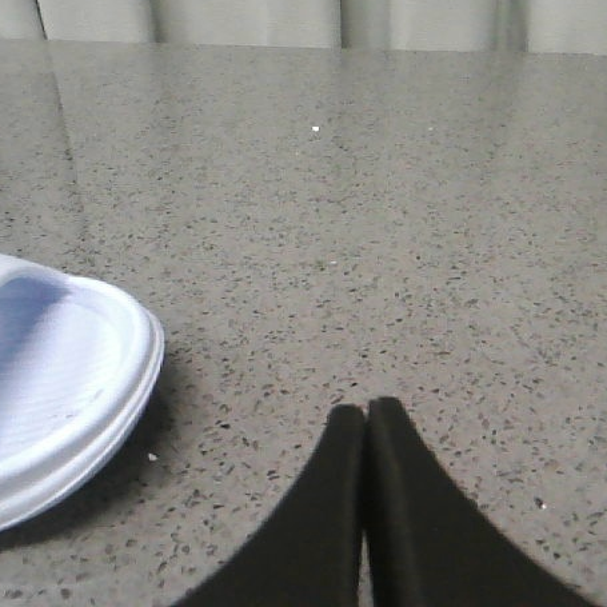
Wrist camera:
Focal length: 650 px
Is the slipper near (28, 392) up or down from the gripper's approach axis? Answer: Down
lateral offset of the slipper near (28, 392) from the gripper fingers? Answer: Left by 9.5 cm
